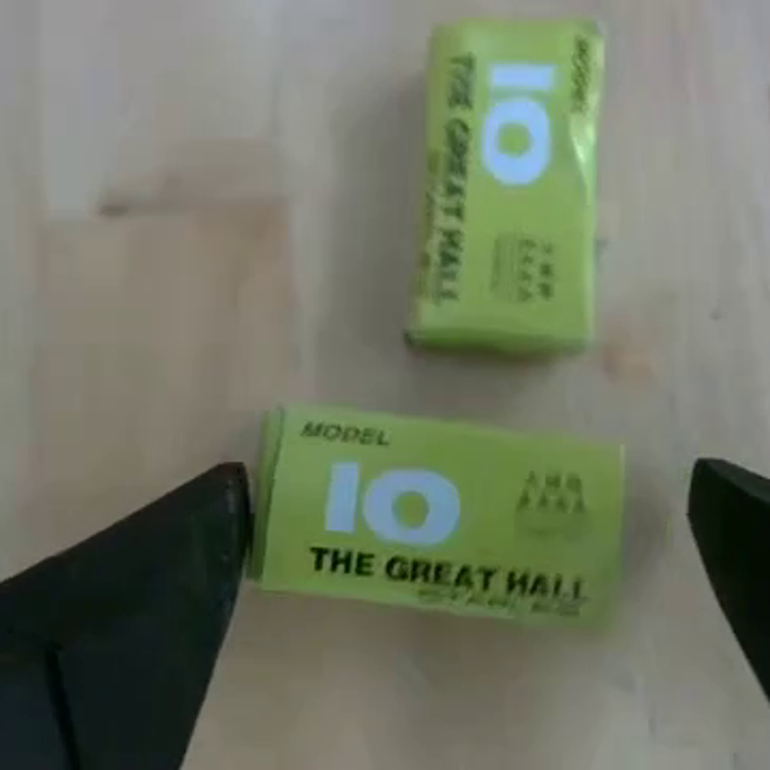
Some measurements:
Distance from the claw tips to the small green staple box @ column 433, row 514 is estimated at 1.3 centimeters.
